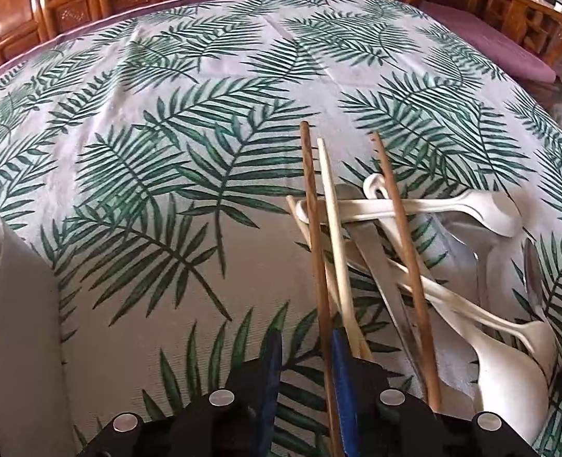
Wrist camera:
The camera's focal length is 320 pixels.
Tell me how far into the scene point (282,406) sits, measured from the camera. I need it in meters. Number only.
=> 0.120
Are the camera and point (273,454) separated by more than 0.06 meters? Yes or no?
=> yes
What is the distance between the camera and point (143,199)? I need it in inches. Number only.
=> 7.2
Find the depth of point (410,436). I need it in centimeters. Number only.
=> 5.8
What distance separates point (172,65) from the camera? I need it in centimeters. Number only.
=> 28.3
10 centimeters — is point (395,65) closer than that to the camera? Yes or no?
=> no
